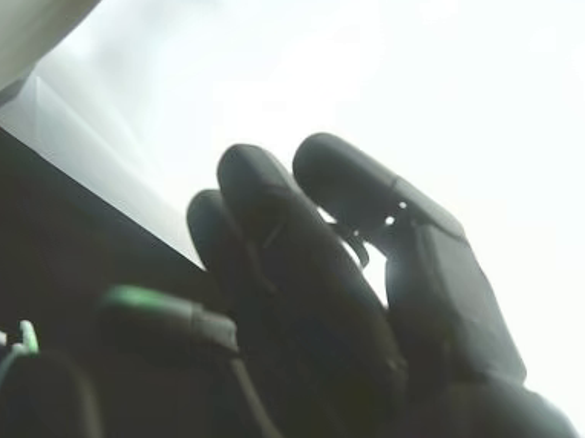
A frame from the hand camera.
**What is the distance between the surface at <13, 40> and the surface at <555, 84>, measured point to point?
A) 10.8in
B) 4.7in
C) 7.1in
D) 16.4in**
D) 16.4in

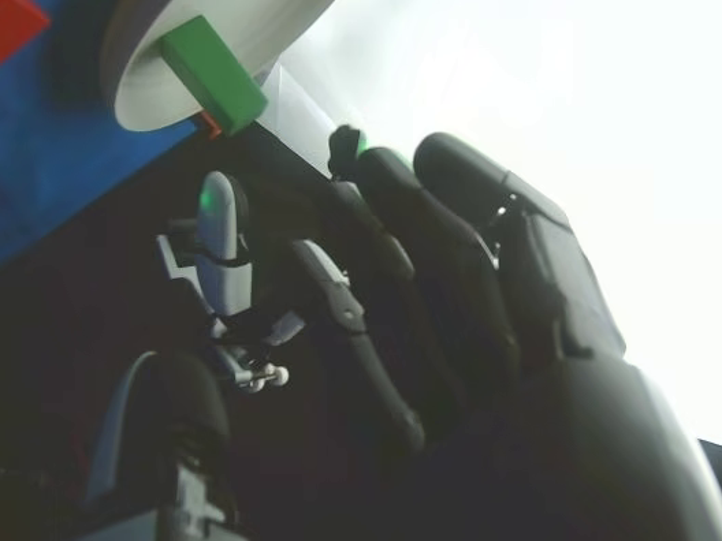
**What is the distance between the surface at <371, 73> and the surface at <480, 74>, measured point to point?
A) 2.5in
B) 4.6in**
B) 4.6in

